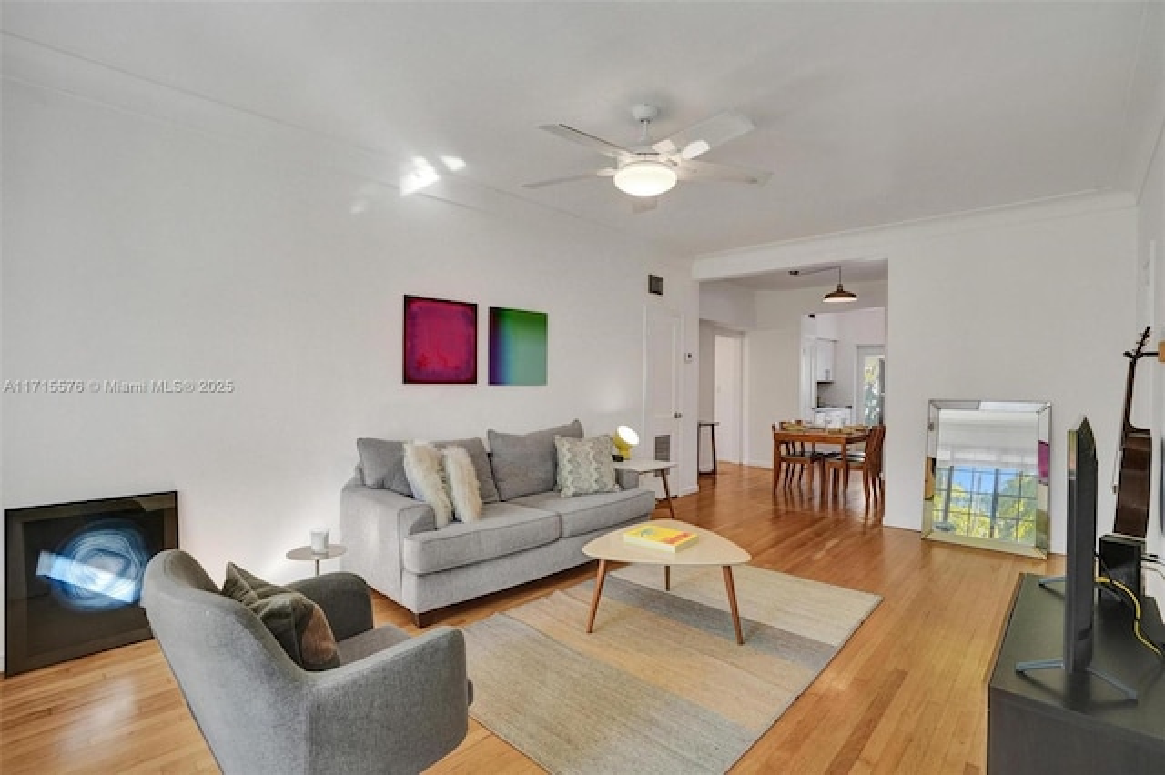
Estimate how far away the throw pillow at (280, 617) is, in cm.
149.2
